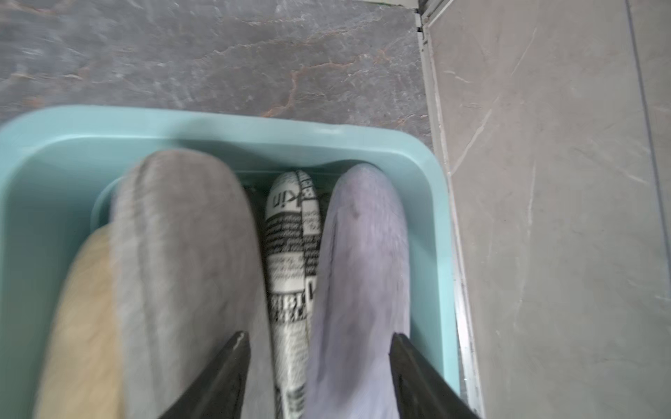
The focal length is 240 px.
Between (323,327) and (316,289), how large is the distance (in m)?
0.017

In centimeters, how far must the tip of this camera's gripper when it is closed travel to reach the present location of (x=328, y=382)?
2.5

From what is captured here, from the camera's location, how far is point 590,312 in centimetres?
27.0

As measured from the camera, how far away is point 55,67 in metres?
0.239

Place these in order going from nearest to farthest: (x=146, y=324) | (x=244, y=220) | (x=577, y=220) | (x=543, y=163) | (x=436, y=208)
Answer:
(x=146, y=324), (x=244, y=220), (x=436, y=208), (x=577, y=220), (x=543, y=163)

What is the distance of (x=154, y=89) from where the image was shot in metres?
0.262

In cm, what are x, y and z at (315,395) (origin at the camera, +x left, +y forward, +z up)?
(0.3, 10.8, -8.0)

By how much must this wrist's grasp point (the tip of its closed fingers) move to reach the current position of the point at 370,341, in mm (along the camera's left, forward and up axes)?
(-22, 15, -7)

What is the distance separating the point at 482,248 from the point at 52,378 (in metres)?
0.466

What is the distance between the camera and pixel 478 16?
0.340 meters

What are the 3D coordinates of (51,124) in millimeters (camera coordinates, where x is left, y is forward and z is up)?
(111, 96, 33)

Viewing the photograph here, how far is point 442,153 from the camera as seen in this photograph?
419 mm

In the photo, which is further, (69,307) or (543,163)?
(543,163)

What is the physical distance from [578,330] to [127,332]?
434 millimetres

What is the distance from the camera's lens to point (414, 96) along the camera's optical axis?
0.359 m

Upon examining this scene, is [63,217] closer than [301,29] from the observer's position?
Yes

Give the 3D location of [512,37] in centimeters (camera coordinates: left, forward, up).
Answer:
(-24.7, 30.6, 20.9)

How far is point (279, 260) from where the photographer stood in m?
0.138

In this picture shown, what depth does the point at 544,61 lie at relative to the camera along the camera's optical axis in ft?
0.912

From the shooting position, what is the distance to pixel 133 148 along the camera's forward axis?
4.42 inches

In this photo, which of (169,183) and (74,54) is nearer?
(169,183)

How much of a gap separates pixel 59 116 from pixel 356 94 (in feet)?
1.001

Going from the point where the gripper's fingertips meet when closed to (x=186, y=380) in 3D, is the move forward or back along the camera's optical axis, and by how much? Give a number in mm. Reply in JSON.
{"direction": "back", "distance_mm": 21}

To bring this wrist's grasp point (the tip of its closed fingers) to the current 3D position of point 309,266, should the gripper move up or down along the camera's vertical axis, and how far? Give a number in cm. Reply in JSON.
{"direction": "up", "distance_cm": 2.0}

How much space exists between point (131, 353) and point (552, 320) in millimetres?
437

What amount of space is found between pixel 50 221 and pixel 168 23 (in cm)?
26.3

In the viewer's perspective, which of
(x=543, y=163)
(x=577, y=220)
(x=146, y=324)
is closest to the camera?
(x=146, y=324)
